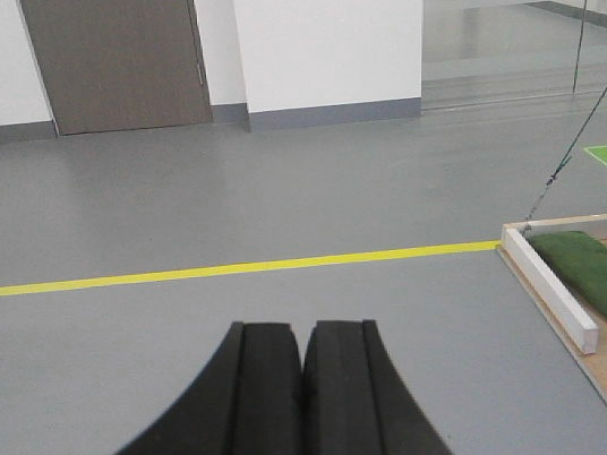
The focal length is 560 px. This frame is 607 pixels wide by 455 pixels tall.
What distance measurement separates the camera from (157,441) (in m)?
0.090

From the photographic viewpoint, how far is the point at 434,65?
118.90 inches

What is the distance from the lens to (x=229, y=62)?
3103 millimetres

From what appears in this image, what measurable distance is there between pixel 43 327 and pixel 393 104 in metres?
2.075

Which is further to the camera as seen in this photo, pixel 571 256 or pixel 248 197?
pixel 248 197

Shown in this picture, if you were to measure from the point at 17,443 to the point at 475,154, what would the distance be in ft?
6.664

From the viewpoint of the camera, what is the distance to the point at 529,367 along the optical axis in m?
1.326

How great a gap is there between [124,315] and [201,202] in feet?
2.474

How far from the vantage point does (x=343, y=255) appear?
1.842m

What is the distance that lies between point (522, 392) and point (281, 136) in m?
1.959

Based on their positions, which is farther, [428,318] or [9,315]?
[9,315]

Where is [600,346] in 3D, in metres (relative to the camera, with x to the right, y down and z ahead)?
(0.702, 0.282, 1.341)

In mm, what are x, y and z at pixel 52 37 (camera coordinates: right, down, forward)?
(-1348, -1021, 3013)

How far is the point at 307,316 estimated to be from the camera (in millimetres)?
1565

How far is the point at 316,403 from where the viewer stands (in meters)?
0.103

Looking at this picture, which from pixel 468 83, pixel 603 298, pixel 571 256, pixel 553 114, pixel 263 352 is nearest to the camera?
pixel 263 352

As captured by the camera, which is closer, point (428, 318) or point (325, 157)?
point (428, 318)

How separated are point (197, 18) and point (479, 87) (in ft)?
5.191

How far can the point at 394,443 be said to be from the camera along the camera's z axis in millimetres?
93

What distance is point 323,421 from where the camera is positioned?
0.098 m

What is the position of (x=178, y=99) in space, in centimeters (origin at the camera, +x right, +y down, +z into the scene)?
(-71.5, -73.5, 318.7)

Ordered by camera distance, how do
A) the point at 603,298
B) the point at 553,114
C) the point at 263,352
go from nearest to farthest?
the point at 263,352 → the point at 603,298 → the point at 553,114

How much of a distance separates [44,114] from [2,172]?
0.530 meters
